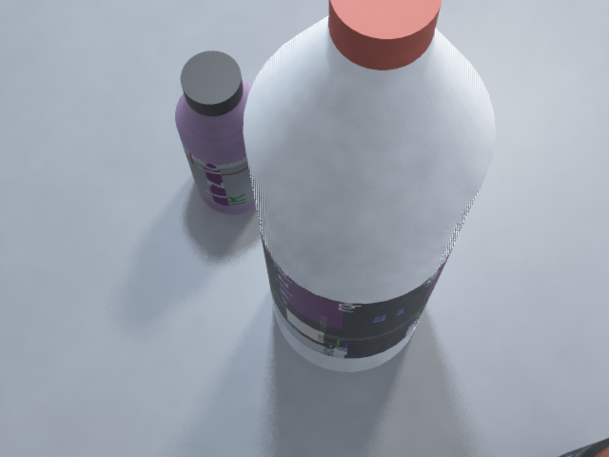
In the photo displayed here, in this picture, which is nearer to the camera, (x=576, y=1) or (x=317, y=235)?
(x=317, y=235)

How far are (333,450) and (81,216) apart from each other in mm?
211

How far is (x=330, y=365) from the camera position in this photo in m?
0.494

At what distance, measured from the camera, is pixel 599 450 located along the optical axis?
40.6 centimetres

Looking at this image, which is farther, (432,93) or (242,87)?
(242,87)

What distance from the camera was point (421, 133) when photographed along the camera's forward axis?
0.861ft

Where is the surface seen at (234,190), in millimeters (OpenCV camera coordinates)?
(-41, -22, 506)

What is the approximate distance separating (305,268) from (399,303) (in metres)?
0.057

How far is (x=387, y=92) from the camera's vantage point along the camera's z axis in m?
0.249

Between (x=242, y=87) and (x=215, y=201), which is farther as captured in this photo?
(x=215, y=201)

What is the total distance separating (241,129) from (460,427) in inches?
8.23

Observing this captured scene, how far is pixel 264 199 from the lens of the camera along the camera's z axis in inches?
12.02

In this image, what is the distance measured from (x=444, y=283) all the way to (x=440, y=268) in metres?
0.160

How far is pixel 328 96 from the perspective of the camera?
0.257 m

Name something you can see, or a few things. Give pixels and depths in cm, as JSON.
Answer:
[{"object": "bottle", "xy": [363, 174], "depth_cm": 26.9}]

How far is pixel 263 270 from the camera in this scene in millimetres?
529

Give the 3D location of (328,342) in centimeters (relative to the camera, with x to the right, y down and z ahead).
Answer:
(1.2, 5.7, 43.9)

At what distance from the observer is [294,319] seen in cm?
43.4
